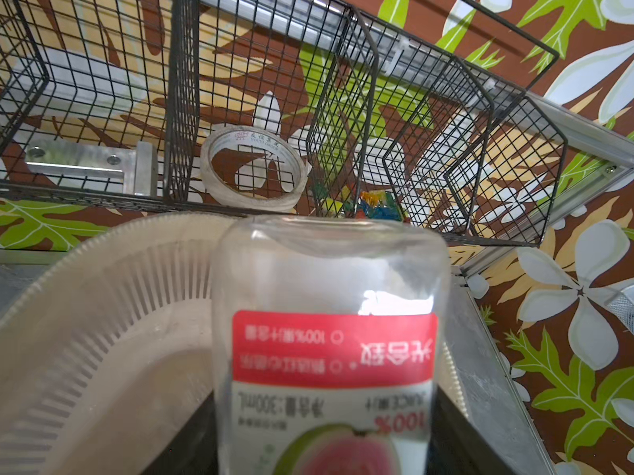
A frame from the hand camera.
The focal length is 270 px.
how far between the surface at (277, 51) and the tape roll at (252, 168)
14.4 cm
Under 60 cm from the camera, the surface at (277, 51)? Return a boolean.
true
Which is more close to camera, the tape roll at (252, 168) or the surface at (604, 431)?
the tape roll at (252, 168)
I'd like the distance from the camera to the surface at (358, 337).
6.3 cm
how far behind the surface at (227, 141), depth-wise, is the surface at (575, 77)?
7.3 cm
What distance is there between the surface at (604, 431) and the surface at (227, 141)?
77.7 cm
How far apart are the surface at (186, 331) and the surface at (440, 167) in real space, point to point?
39.6 cm
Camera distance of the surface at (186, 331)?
24.2 cm
